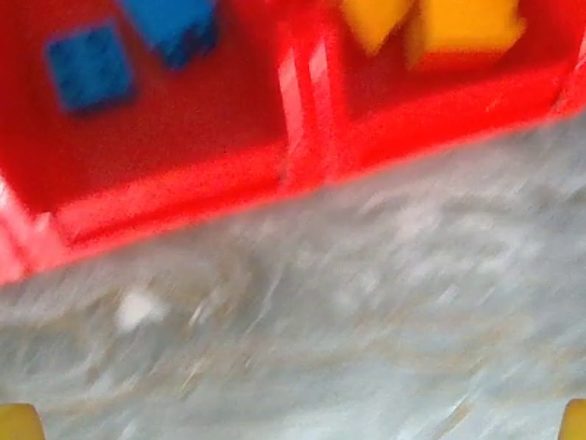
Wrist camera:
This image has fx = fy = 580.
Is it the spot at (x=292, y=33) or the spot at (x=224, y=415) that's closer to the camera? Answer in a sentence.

The spot at (x=292, y=33) and the spot at (x=224, y=415) differ in depth, and the closer of them is the spot at (x=292, y=33).

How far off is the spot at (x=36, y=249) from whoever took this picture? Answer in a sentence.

In camera coordinates, the spot at (x=36, y=249) has a depth of 22 cm.

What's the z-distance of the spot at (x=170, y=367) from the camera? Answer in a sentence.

The distance between the lens and the spot at (x=170, y=367) is 25 cm.

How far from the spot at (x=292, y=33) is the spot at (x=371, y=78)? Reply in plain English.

Straight-line distance, the spot at (x=371, y=78) to the spot at (x=292, y=33): 8 cm.

